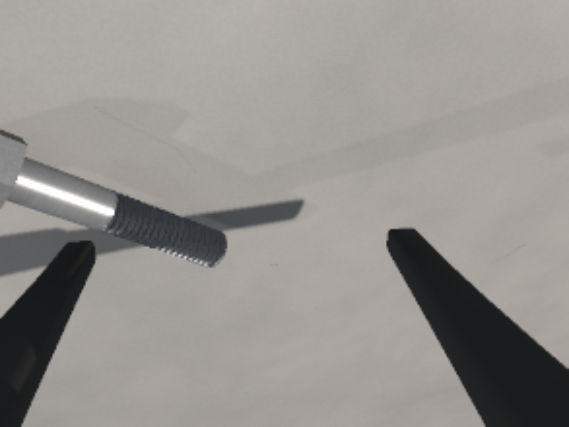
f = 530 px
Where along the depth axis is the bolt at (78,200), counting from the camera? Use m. Looks like 0.11 metres.
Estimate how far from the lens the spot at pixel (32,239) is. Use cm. 13 centimetres.
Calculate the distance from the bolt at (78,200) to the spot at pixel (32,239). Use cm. Just about 3 centimetres.
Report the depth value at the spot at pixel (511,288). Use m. It's roughly 0.21 metres from the lens.
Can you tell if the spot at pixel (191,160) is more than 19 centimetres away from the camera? no
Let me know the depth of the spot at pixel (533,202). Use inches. The depth is 7 inches.
